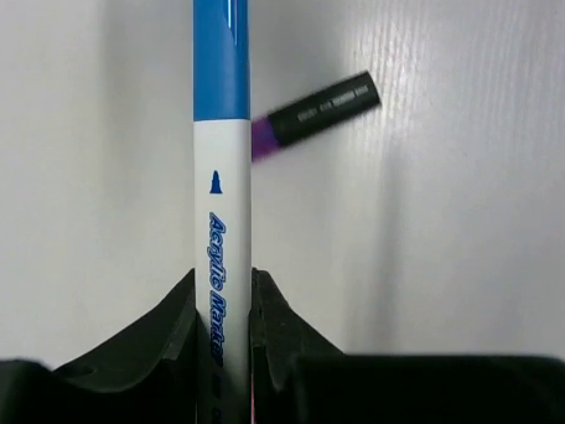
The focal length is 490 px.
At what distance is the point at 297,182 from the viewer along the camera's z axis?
1.136 feet

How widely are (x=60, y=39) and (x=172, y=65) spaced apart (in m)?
0.111

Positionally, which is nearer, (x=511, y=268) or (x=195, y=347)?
(x=195, y=347)

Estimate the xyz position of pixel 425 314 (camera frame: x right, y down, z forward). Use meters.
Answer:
(0.095, 0.068, 0.328)

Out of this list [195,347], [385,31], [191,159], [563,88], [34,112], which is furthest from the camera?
[34,112]

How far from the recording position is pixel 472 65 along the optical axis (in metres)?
0.310

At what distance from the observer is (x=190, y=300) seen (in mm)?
112

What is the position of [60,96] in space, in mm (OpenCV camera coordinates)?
(-188, -98, 398)

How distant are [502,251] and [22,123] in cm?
39.2

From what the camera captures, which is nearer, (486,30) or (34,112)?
(486,30)

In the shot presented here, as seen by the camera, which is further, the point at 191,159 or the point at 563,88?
the point at 191,159

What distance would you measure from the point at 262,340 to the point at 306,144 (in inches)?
10.39

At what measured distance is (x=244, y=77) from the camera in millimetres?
102

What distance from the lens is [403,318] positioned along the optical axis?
0.332 meters

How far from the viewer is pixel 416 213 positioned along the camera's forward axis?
32.5 centimetres

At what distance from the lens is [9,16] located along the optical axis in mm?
408

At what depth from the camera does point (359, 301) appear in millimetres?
340

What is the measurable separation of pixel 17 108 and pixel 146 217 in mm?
159

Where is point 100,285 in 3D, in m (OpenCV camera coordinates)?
(-0.153, 0.062, 0.399)

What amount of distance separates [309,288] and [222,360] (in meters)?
0.250

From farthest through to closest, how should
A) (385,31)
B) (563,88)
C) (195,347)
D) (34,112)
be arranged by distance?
(34,112)
(385,31)
(563,88)
(195,347)

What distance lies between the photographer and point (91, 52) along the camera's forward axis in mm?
387

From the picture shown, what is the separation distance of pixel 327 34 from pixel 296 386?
0.327m
